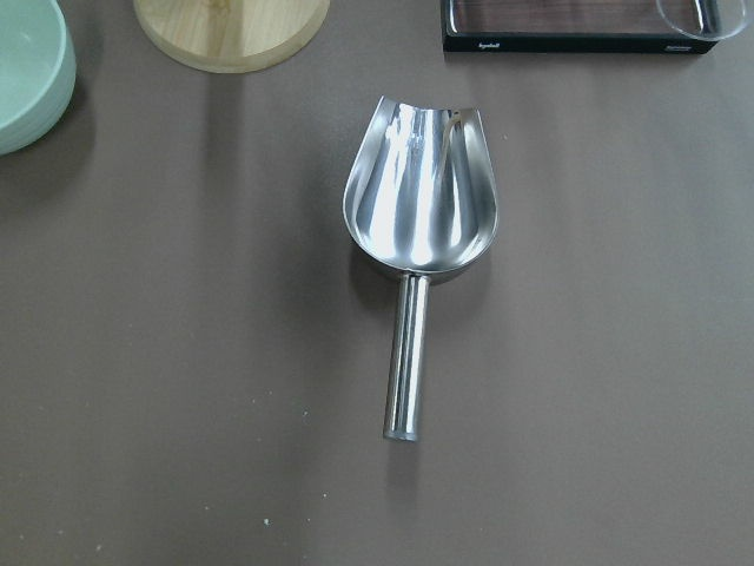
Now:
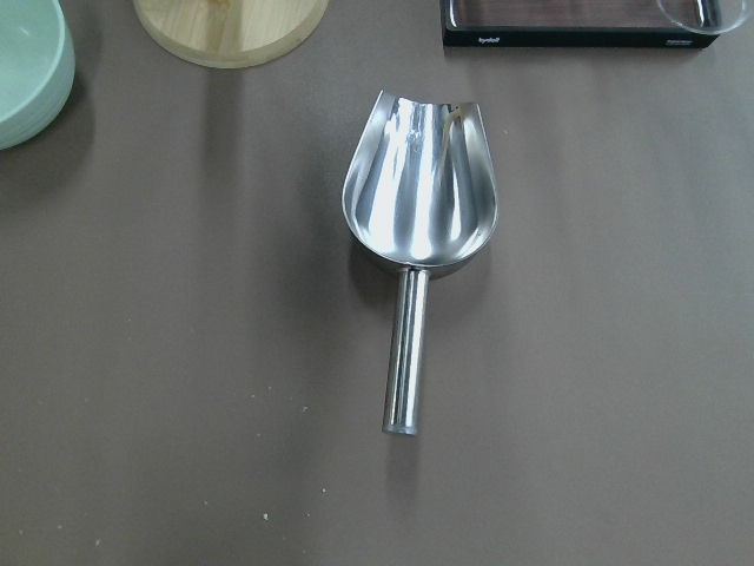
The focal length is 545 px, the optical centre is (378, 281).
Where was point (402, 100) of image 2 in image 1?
[402, 106]
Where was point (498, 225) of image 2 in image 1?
[499, 231]
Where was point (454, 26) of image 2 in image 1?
[454, 32]
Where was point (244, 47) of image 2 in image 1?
[245, 52]
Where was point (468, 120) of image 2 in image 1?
[468, 126]
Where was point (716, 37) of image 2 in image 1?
[716, 43]
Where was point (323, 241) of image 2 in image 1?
[324, 246]
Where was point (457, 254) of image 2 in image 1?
[458, 259]
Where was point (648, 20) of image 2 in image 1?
[648, 26]
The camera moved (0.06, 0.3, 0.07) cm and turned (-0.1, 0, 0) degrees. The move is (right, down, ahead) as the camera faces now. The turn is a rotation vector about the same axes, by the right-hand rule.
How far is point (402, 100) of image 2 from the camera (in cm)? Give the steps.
Match in image 1: (402, 106)
Lens distortion: small
Corrected for the turn = (402, 106) rotated by (0.1, 0, 0) degrees = (402, 105)
Parallax in y = 105 − 100 = 5 px, too small to triangulate
Depth ≈ 37.4 cm
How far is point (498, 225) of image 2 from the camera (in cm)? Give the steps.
Match in image 1: (499, 231)
Lens distortion: small
Corrected for the turn = (499, 231) rotated by (0.1, 0, 0) degrees = (499, 230)
Parallax in y = 230 − 225 = 5 px, too small to triangulate
Depth ≈ 37.2 cm
